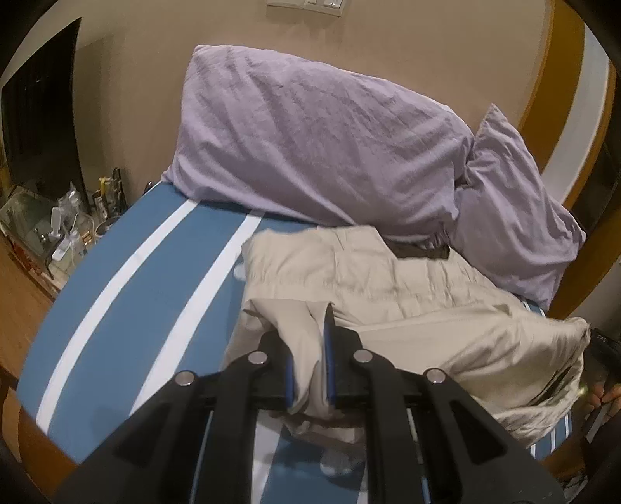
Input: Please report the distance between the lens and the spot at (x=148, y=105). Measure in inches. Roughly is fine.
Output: 20 in.
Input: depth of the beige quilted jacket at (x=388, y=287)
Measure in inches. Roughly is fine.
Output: 13 in.
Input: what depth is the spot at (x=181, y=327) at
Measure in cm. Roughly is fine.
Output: 26 cm.
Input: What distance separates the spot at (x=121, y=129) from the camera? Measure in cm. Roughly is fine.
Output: 56 cm.
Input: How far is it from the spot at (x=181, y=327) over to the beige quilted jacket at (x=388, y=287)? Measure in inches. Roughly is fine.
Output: 11 in.
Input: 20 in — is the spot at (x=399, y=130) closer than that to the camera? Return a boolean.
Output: True
